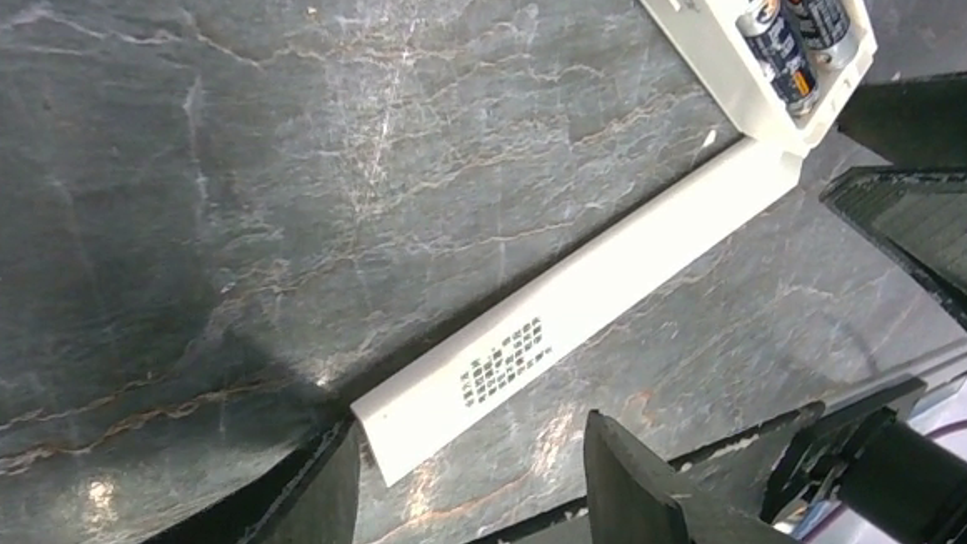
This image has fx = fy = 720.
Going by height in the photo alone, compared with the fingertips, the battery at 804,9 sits higher.
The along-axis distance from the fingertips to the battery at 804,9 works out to 0.057 metres.
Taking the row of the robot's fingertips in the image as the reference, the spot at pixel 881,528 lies below it.
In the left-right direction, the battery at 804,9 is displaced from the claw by 0.065 metres to the right.
